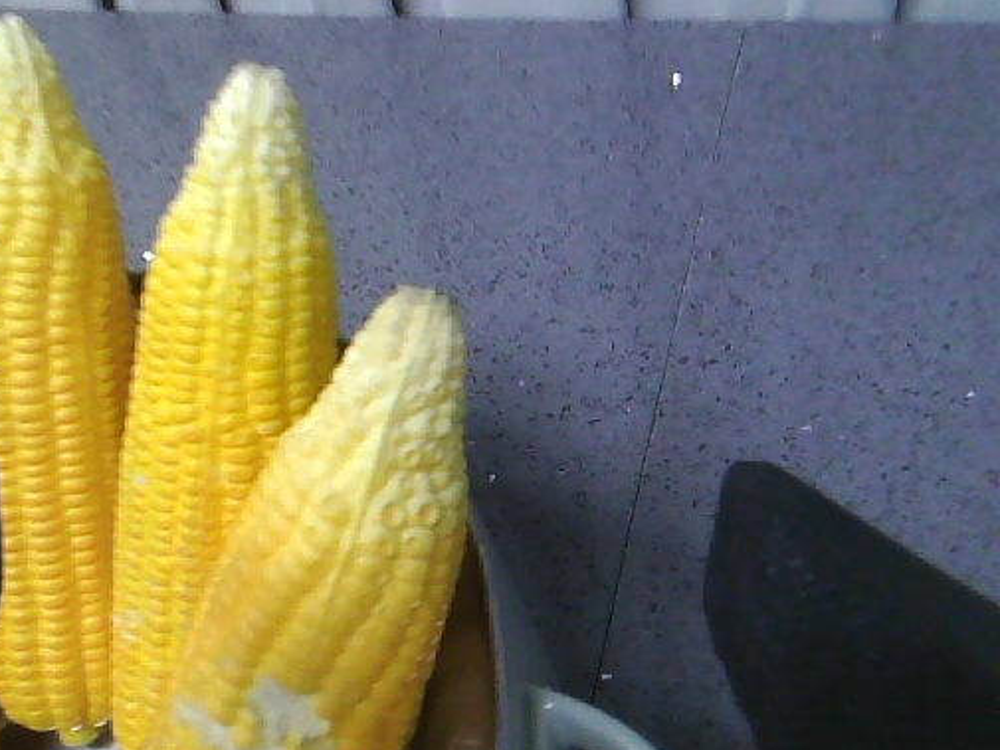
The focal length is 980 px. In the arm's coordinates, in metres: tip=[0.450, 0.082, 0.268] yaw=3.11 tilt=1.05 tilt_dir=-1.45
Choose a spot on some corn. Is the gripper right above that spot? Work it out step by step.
Corn: at (311, 646)
Where the gripper would land: (468, 709)
Error right in the image: about -0.023 m
Error up in the image: about 0.006 m
Image right, in the arm's axes = (cos(yaw), sin(yaw)) = (cos(3.11), sin(3.11)) = (-1.000, 0.032)
Image up, in the arm's axes = (-sin(yaw), cos(yaw)) = (-0.032, -1.000)
Move = error right * image right + error up * image up = -0.023 * (-1.000, 0.032) + 0.006 * (-0.032, -1.000) = (0.023, -0.007) m
New position = tip + move = (0.450, 0.082) + (0.023, -0.007) = (0.473, 0.075) m
Length of the move = sqrt(0.023^2 + (-0.007)^2) = 0.024 m
Lined up (within 0.02 m)? 0.024 >= 0.02, so no
